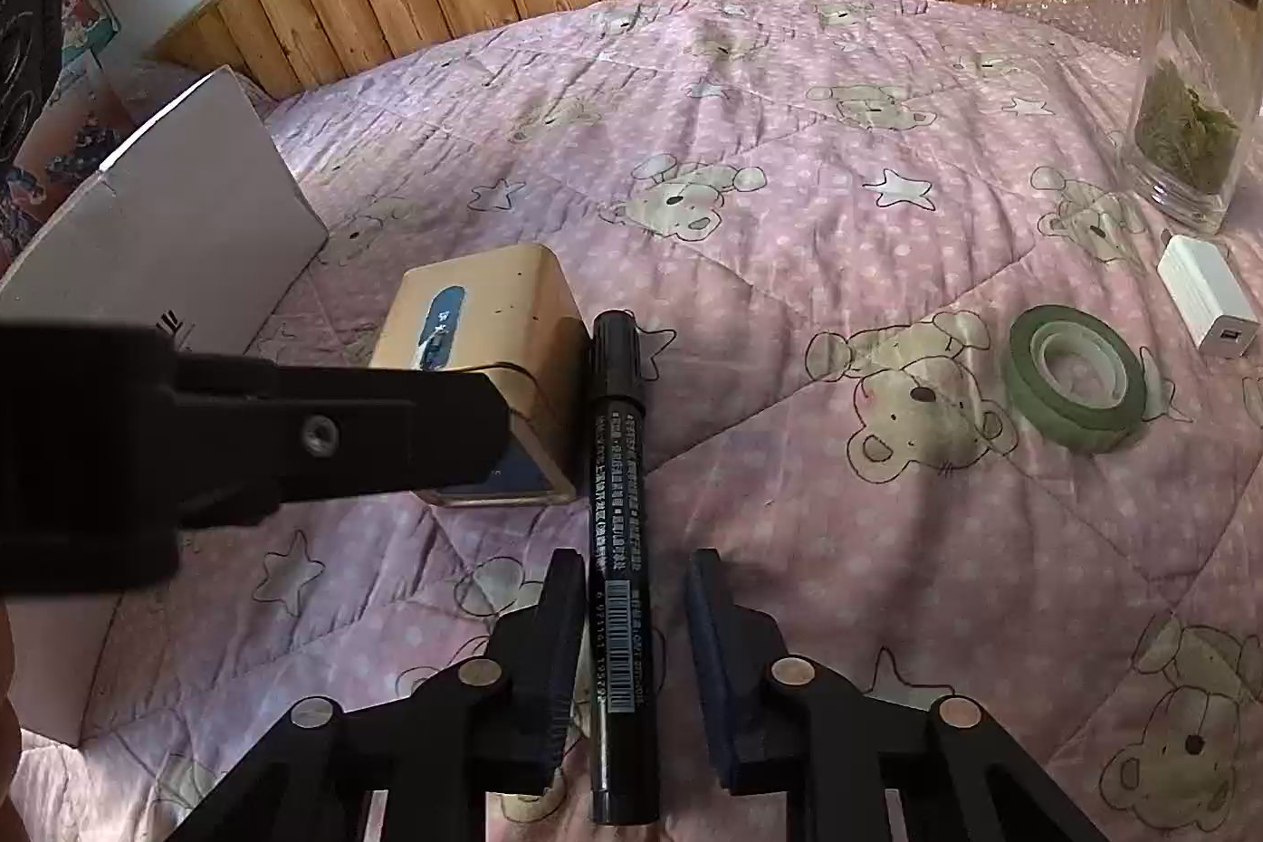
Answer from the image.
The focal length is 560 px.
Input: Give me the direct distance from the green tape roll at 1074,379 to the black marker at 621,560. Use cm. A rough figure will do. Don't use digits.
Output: fourteen centimetres
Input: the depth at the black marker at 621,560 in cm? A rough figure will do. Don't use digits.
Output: twelve centimetres
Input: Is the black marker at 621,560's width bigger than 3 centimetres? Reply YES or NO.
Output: NO
